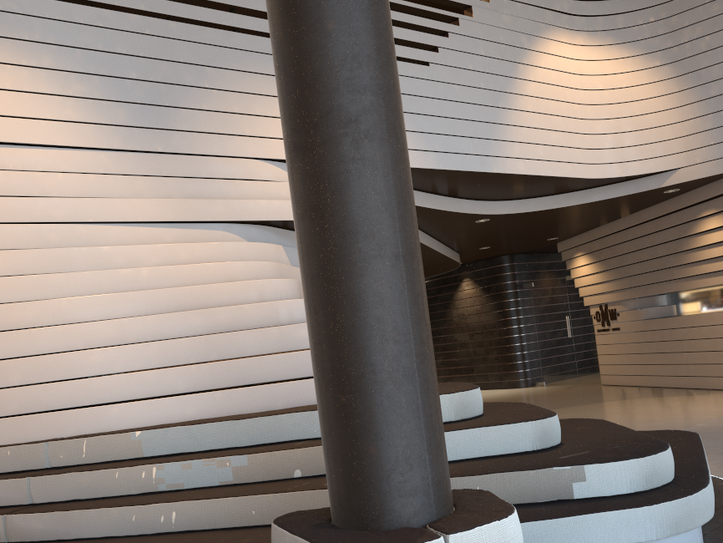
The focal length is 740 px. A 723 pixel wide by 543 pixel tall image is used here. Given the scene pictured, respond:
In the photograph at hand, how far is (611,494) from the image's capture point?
3.43 meters

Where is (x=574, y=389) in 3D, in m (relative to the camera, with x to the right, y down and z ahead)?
(3.78, 2.10, 13.03)

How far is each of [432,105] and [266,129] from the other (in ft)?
6.62

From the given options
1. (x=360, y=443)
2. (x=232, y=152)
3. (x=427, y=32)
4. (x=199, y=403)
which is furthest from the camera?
(x=427, y=32)

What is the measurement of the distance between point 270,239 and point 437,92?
8.44 feet

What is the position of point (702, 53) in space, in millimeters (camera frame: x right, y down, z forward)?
(4000, -2539, 9115)

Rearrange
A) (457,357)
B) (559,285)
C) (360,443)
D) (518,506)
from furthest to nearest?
(457,357) → (559,285) → (518,506) → (360,443)

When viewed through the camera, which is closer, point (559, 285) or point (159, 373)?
point (159, 373)

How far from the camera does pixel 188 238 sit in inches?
221

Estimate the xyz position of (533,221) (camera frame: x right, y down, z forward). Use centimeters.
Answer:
(247, -70, 1084)

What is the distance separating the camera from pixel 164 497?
153 inches

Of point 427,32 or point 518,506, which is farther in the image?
point 427,32

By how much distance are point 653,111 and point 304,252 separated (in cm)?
823

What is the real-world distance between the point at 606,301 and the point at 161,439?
10.2m

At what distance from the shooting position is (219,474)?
3978 millimetres

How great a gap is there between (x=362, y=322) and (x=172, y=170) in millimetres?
3982

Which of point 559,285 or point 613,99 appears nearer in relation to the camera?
point 613,99

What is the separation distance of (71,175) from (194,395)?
1.89 meters

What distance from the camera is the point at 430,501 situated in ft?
6.77

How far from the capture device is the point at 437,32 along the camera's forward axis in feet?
25.9

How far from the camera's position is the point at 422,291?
7.23ft

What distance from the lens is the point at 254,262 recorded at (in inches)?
219

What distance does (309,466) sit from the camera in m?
3.92
